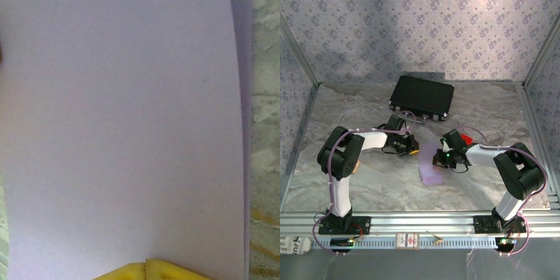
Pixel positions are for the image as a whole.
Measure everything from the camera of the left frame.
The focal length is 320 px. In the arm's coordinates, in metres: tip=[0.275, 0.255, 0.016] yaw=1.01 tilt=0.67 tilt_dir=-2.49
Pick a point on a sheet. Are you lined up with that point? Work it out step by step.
Sheet: pixel (117, 122)
Spot straight below the gripper: (150, 274)
Gap right in the picture ≈ -0.010 m
Gap up in the picture ≈ 0.044 m
Picture right, in the arm's axes = (cos(yaw), sin(yaw)) = (cos(1.01), sin(1.01)) = (0.532, 0.847)
Picture up, in the arm's axes = (-sin(yaw), cos(yaw)) = (-0.847, 0.532)
Move = gap right × picture right + gap up × picture up = -0.010 × (0.532, 0.847) + 0.044 × (-0.847, 0.532) = (-0.043, 0.015) m
New position = tip + move = (0.275, 0.255) + (-0.043, 0.015) = (0.232, 0.270) m
Distance to move = √((-0.043)² + 0.015²) = 0.046 m
Lined up (within 0.02 m)? 0.046 ≥ 0.02, so no
